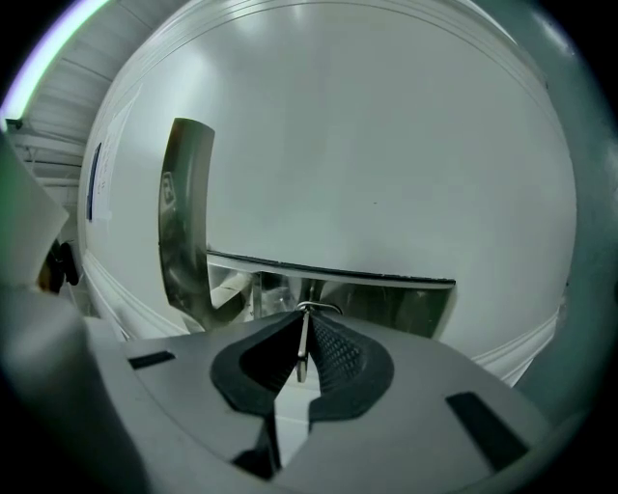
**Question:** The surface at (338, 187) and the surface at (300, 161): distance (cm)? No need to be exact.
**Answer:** 4 centimeters

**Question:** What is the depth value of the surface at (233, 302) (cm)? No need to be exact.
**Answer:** 11 centimeters

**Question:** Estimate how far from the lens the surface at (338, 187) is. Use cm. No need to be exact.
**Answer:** 11 centimeters

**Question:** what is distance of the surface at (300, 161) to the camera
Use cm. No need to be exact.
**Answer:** 11 centimeters

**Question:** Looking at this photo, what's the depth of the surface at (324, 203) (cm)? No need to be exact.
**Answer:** 11 centimeters

